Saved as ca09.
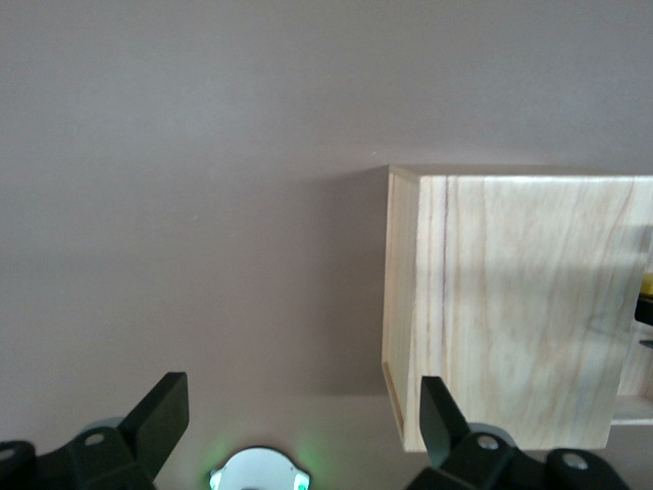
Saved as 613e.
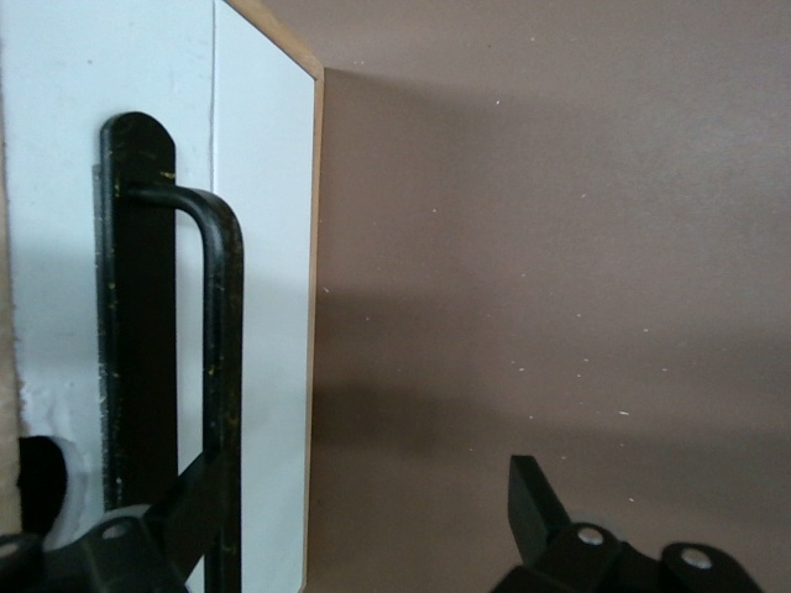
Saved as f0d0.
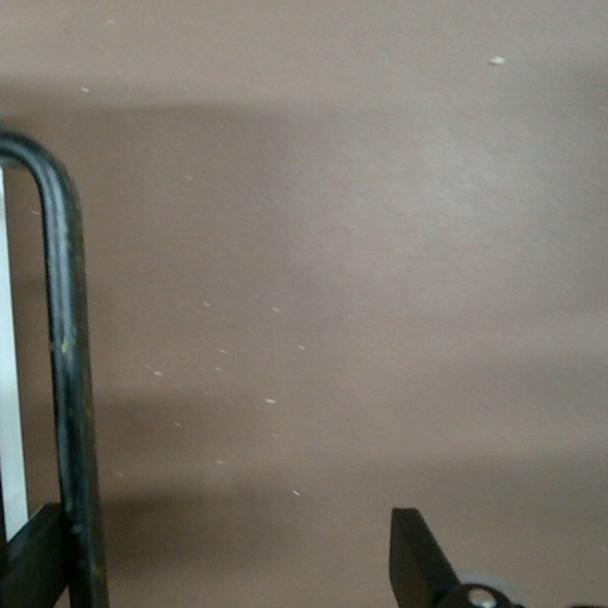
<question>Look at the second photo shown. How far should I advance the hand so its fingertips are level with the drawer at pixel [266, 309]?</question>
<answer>It's 83 millimeters.</answer>
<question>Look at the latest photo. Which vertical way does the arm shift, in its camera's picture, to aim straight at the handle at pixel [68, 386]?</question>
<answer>Go up to aim at the handle at pixel [68, 386].</answer>
